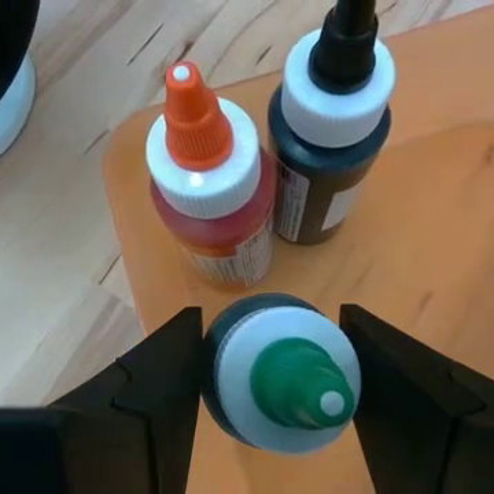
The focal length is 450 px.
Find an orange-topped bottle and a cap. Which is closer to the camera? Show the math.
Orange-topped bottle: at (212, 169), depth ≈ 10.1 cm
Cap: at (303, 395), depth ≈ 7.3 cm
Compare the depths: 7.3 < 10.1
Closer to the camera: cap
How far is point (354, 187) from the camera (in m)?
0.139
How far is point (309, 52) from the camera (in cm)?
10.7
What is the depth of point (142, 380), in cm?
6.8
